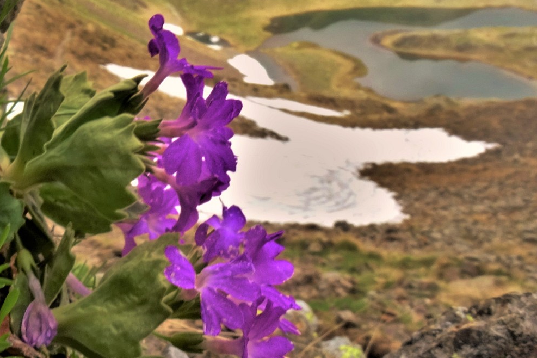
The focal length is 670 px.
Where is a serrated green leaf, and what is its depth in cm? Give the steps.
Location: (93, 165)
Edges: (18, 183), (142, 157)
Size in the image = sqrt((142 - 18)^2 + (183 - 157)^2) = 127 px
True size: about 3.9 cm
Distance = focal length * true size / size in the image = 670 * 3.9 / 127 = 20.6 cm
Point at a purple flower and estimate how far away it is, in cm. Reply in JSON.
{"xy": [258, 349], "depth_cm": 20.2}
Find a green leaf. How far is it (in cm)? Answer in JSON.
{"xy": [125, 329], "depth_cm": 19.9}
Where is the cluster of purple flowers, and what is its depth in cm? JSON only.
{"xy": [220, 240], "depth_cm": 20.0}
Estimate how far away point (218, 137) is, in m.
0.203
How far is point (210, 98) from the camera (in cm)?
20.2
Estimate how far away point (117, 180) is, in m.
0.206
